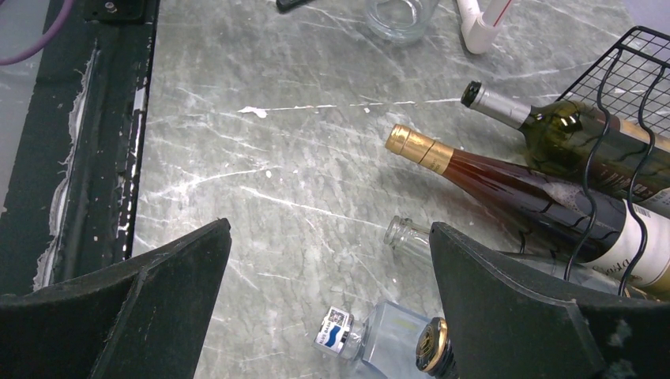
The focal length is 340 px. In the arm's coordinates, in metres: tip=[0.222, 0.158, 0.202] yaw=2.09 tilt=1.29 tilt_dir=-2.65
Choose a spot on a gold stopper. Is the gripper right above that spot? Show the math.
Gold stopper: at (408, 142)
Going straight down, the gripper lands at: (316, 289)
Offset right in the picture ≈ 0.083 m
Offset up in the picture ≈ 0.131 m
Picture right, in the arm's axes = (cos(yaw), sin(yaw)) = (cos(2.09), sin(2.09)) = (-0.496, 0.868)
Picture up, in the arm's axes = (-sin(yaw), cos(yaw)) = (-0.868, -0.496)
Move = offset right × picture right + offset up × picture up = 0.083 × (-0.496, 0.868) + 0.131 × (-0.868, -0.496) = (-0.155, 0.007) m
Target = tip + move = (0.222, 0.158) + (-0.155, 0.007) = (0.067, 0.165) m
Length of the move = √((-0.155)² + 0.007²) = 0.155 m
Lined up (within 0.02 m)? 0.155 ≥ 0.02, so no
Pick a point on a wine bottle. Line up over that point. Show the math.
Wine bottle: at (536, 199)
Going straight down, the gripper lands at: (316, 289)
Offset right in the picture ≈ 0.197 m
Offset up in the picture ≈ 0.074 m
Picture right, in the arm's axes = (cos(yaw), sin(yaw)) = (cos(2.09), sin(2.09)) = (-0.496, 0.868)
Picture up, in the arm's axes = (-sin(yaw), cos(yaw)) = (-0.868, -0.496)
Move = offset right × picture right + offset up × picture up = 0.197 × (-0.496, 0.868) + 0.074 × (-0.868, -0.496) = (-0.162, 0.134) m
Target = tip + move = (0.222, 0.158) + (-0.162, 0.134) = (0.060, 0.292) m
Length of the move = √((-0.162)² + 0.134²) = 0.210 m
Lined up to begin with (within 0.02 m)? 0.210 ≥ 0.02, so no
